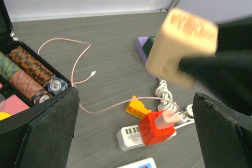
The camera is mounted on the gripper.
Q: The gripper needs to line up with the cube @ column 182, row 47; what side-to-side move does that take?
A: About 4.2 centimetres to the right.
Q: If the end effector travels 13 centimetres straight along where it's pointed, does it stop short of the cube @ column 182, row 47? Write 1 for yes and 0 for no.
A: 0
